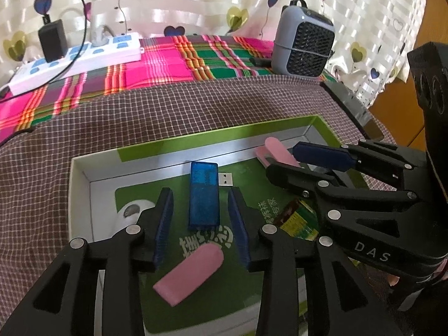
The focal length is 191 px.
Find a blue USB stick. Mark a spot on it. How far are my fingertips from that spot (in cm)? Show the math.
Where the fingertips would meet: pixel (198, 193), depth ≈ 13.1 cm
Blue USB stick: pixel (204, 194), depth ≈ 13.3 cm
Forward = object depth - fingertip depth = 13.3 - 13.1 = 0.2 cm
Right of the fingertips ≈ 0.4 cm
Down from the fingertips ≈ 0.2 cm
Distance = √(forward² + right² + down²) = √(0.2² + 0.4² + 0.2²) = 0.5 cm
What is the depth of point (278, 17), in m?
0.36
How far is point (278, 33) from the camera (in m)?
0.25
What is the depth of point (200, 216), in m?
0.12
